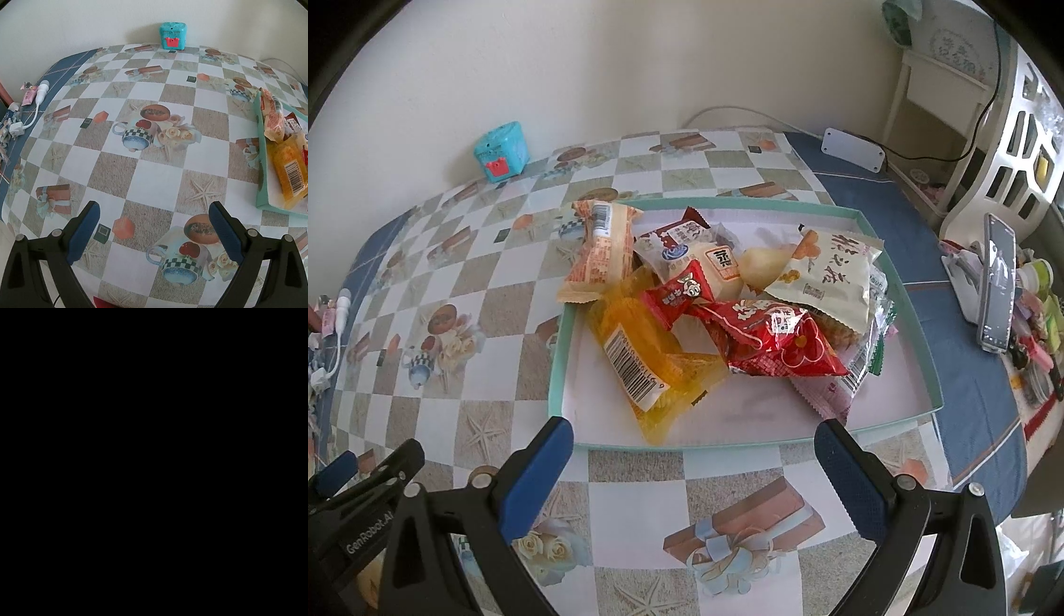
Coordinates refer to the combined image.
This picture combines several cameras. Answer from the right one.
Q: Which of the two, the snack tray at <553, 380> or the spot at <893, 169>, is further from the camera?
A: spot at <893, 169>
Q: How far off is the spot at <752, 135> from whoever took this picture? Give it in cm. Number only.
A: 41.5
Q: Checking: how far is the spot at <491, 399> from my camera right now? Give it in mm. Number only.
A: 201
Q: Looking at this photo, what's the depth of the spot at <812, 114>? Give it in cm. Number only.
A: 41.5
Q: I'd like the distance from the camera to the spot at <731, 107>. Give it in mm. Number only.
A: 410
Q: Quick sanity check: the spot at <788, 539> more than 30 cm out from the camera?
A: no
